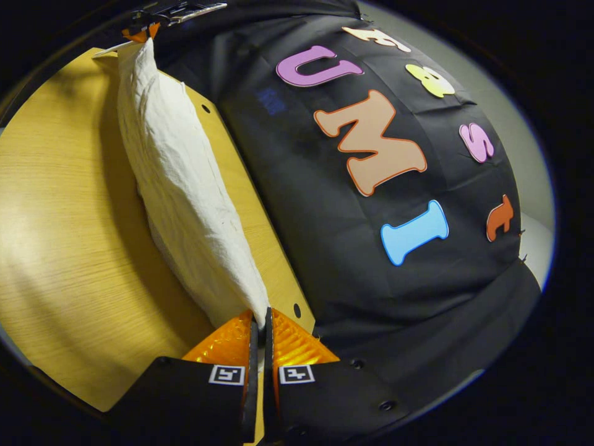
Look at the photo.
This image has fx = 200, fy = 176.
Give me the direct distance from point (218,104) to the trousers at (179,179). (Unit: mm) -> 754 mm
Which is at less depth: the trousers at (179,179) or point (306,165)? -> The trousers at (179,179)
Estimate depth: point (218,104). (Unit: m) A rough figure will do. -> 0.62 m
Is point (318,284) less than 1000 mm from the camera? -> Yes
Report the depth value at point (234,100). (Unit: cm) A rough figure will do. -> 61 cm
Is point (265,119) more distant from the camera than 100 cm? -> No
